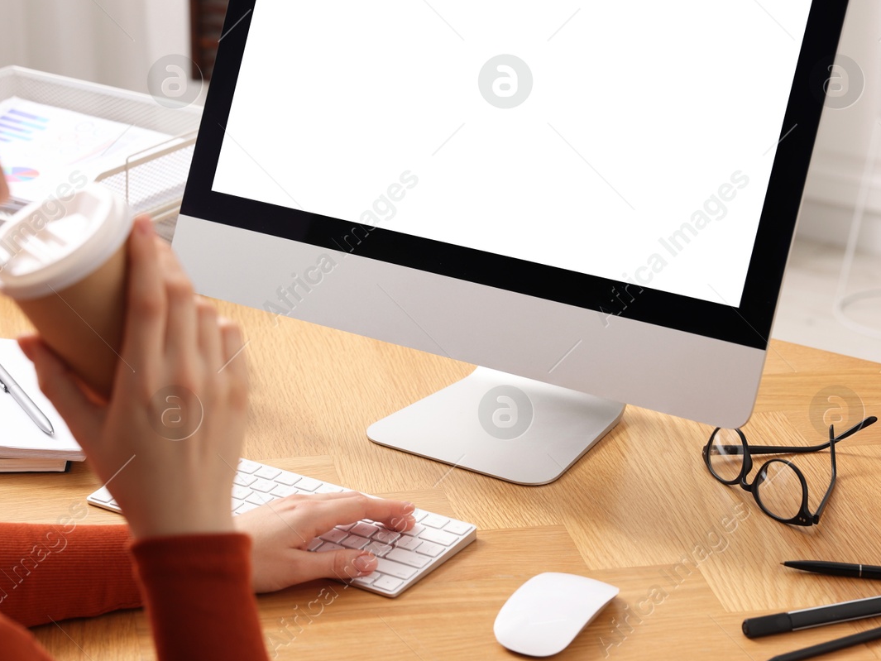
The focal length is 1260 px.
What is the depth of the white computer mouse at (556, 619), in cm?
87.7
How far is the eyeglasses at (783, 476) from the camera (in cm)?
106.4
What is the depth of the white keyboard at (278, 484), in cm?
97.8
